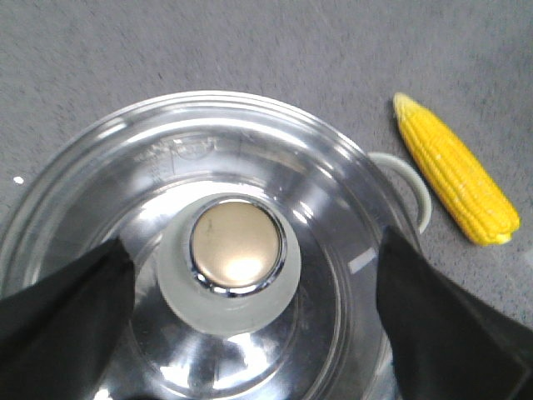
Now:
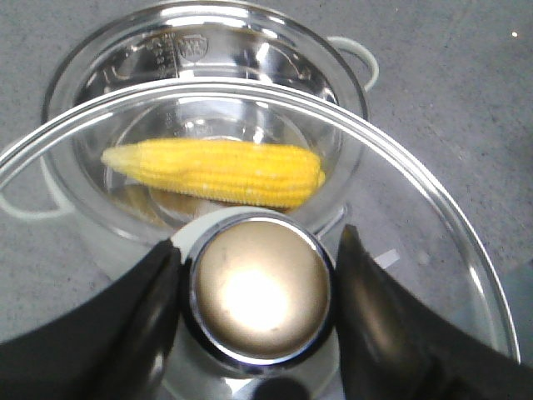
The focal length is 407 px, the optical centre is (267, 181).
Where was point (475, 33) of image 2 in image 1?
[516, 79]
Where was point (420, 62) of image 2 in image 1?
[453, 118]
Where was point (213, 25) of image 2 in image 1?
[216, 124]
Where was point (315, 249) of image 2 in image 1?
moved
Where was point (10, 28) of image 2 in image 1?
out of view
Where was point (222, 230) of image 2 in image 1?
moved
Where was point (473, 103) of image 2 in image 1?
[510, 179]
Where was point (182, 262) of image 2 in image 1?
on the gripper
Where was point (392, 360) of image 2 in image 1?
on the gripper
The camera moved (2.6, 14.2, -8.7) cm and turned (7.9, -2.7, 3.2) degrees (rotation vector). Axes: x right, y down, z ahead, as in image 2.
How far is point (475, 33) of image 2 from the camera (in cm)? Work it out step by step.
Match in image 1: (516, 79)
Lens distortion: small
Without the rotation = (516, 79) rotated by (-7.9, 2.7, -3.2) degrees = (531, 121)
Parallax in y = 121 − 33 = 88 px
Pixels from centre = 121 − 181 = -60 px
Depth = (focal length × move down − pixels from centre × move ahead) / parallax = (407 × 14.2 − (-60) × (-8.7)) / 88 = (5779.4 − 522) / 88 = 5257.4 / 88 = 59.7 cm
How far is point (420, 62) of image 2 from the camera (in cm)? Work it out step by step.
Match in image 1: (453, 118)
Lens distortion: small
Without the rotation = (453, 118) rotated by (-7.9, 2.7, -3.2) degrees = (472, 163)
Parallax in y = 163 − 62 = 101 px
Pixels from centre = 163 − 181 = -18 px
Depth = (focal length × move down − pixels from centre × move ahead) / parallax = (407 × 14.2 − (-18) × (-8.7)) / 101 = (5779.4 − 156.6) / 101 = 5622.8 / 101 = 55.7 cm
